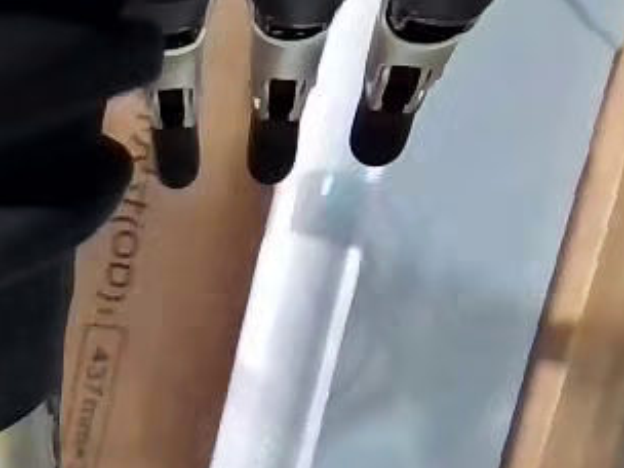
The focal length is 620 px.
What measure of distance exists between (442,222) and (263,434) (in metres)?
0.13

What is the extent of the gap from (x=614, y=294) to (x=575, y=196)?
0.09m

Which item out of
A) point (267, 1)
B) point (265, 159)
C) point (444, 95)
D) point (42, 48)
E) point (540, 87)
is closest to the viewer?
point (42, 48)

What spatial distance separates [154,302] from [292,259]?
44mm

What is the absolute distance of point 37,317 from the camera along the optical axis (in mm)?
56

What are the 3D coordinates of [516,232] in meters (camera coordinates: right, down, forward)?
(0.101, 0.001, 0.350)

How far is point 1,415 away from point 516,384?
1.306ft

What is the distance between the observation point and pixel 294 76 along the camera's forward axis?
14.3 cm

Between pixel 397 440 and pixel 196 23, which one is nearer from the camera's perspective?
pixel 196 23

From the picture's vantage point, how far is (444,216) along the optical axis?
0.28 metres

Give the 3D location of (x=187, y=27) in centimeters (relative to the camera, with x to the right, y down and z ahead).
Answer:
(-2.3, -3.8, 11.8)

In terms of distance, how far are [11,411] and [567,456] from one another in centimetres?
47.3

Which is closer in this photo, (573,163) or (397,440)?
(397,440)

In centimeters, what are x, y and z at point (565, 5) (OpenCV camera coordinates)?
(11.8, -10.8, 35.2)

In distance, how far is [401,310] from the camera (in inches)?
10.06

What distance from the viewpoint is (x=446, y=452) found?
0.34 metres

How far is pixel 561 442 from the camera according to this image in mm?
447

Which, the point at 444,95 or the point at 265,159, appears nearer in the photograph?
the point at 265,159

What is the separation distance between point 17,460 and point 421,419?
0.863 feet

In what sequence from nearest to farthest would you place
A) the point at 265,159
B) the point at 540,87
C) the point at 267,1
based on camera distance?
the point at 267,1, the point at 265,159, the point at 540,87

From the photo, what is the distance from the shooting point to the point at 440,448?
1.075 feet

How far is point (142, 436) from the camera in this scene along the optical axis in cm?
19.0

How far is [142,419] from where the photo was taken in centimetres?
18.9
